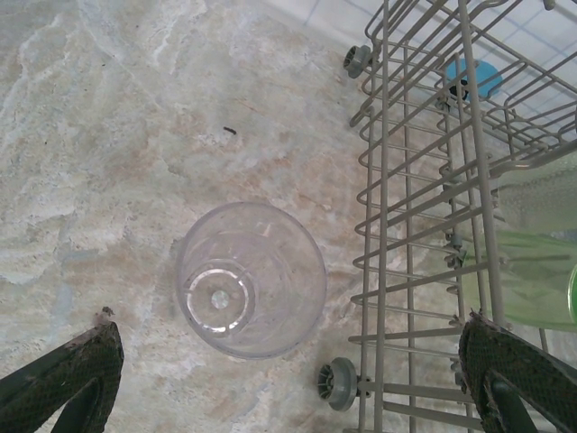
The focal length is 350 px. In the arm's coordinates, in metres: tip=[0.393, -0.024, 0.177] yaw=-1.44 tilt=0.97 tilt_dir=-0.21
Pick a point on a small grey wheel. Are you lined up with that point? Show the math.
Small grey wheel: pixel (337, 376)
Going straight down, the gripper lands at: (184, 359)
Offset right in the picture ≈ 0.101 m
Offset up in the picture ≈ -0.012 m
Picture right, in the arm's axes = (cos(yaw), sin(yaw)) = (cos(-1.44), sin(-1.44)) = (0.130, -0.991)
Picture up, in the arm's axes = (-sin(yaw), cos(yaw)) = (0.991, 0.130)
Move = offset right * picture right + offset up * picture up = 0.101 * (0.130, -0.991) + (-0.012) * (0.991, 0.130) = (0.001, -0.102) m
Target = tip + move = (0.393, -0.024) + (0.001, -0.102) = (0.394, -0.126) m
Distance to move = sqrt(0.001^2 + (-0.102)^2) = 0.102 m
Lined up (within 0.02 m)? 0.102 >= 0.02, so no
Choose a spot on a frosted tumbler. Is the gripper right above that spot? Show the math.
Frosted tumbler: pixel (251, 281)
Going straight down, the gripper lands at: (184, 359)
Offset right in the picture ≈ 0.046 m
Offset up in the picture ≈ 0.057 m
Picture right, in the arm's axes = (cos(yaw), sin(yaw)) = (cos(-1.44), sin(-1.44)) = (0.130, -0.991)
Picture up, in the arm's axes = (-sin(yaw), cos(yaw)) = (0.991, 0.130)
Move = offset right * picture right + offset up * picture up = 0.046 * (0.130, -0.991) + 0.057 * (0.991, 0.130) = (0.062, -0.038) m
Target = tip + move = (0.393, -0.024) + (0.062, -0.038) = (0.455, -0.062) m
Distance to move = sqrt(0.062^2 + (-0.038)^2) = 0.073 m
Lined up (within 0.02 m)? 0.073 >= 0.02, so no
